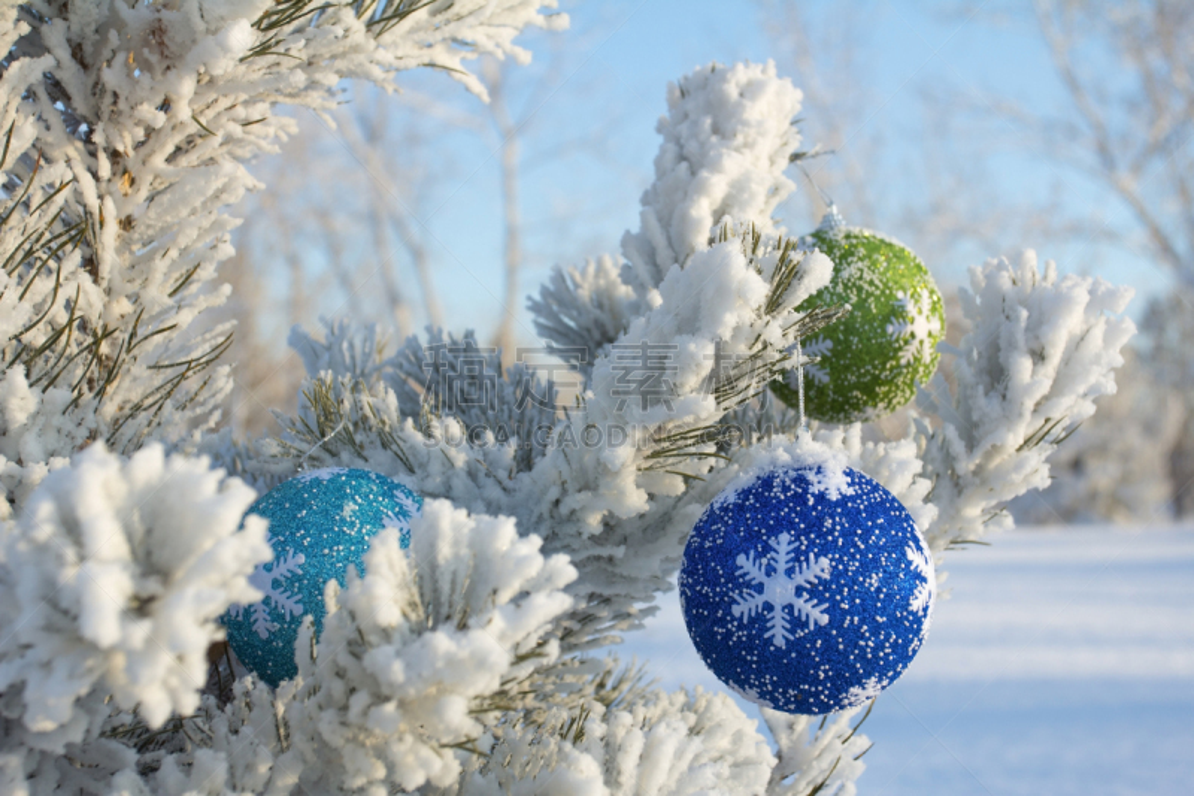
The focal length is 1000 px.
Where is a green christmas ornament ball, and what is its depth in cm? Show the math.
Pixel: (869, 329)
Edges: (855, 421), (881, 235)
Size in pixels = √((881 - 855)² + (421 - 235)²) = 188 px
Physical size ≈ 7.6 cm
Distance = focal length × physical size / size in pixels = 1000 × 7.6 / 188 = 40.4 cm
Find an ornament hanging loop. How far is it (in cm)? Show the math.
Pixel: (800, 390)
Edges: (797, 338), (803, 435)
Size in pixels = √((803 - 797)² + (435 - 338)²) = 97 px
Physical size ≈ 3.4 cm
Distance = focal length × physical size / size in pixels = 1000 × 3.4 / 97 = 35.1 cm
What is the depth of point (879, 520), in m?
0.318
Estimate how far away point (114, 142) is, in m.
0.340
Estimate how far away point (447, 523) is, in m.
0.260
